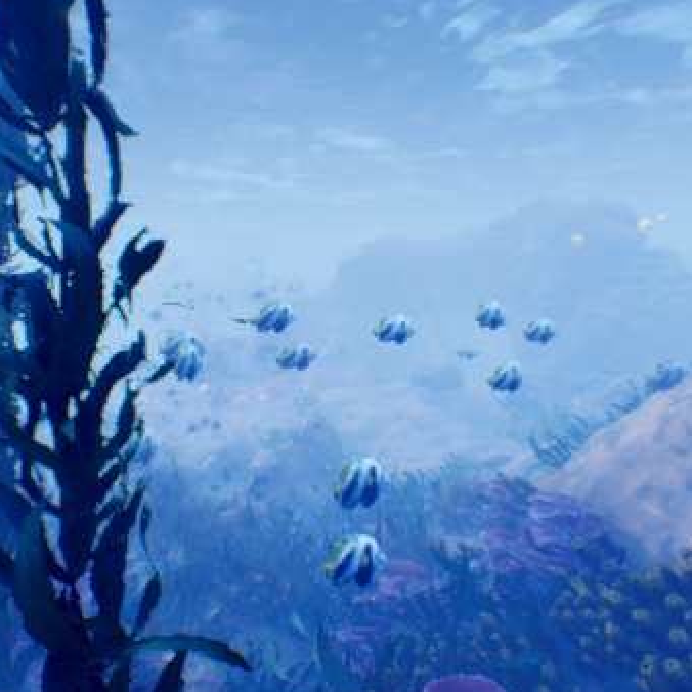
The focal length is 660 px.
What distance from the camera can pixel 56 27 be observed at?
299 cm

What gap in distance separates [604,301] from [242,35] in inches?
682

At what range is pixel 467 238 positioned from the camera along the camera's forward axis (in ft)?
103

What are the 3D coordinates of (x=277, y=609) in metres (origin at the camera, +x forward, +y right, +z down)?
(9.77, -1.01, 3.84)

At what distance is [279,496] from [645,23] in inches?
651

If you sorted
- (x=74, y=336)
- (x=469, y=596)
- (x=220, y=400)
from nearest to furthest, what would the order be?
1. (x=74, y=336)
2. (x=469, y=596)
3. (x=220, y=400)

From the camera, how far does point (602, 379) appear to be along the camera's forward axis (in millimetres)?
22198

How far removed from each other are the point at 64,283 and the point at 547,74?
22188 mm

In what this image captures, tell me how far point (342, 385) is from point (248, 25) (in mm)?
14465

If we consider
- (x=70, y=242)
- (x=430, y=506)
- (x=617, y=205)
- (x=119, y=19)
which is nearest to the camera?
(x=70, y=242)

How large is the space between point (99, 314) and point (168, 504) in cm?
1274

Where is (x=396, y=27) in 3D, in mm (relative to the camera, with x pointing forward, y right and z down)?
(17907, 1386, -8891)

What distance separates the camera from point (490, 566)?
890 centimetres

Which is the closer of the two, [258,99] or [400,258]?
[258,99]

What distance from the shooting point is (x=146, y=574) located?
1139 centimetres

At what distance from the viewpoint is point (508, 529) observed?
9.36 metres

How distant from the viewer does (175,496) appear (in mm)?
16301

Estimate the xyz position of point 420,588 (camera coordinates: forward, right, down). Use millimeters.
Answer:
(9066, 1012, 3283)

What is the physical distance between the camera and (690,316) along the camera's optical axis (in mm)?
26285

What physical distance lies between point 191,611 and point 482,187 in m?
34.4

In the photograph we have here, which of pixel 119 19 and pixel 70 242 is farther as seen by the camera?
pixel 119 19

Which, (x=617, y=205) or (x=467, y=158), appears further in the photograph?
(x=467, y=158)

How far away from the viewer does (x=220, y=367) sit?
3384cm
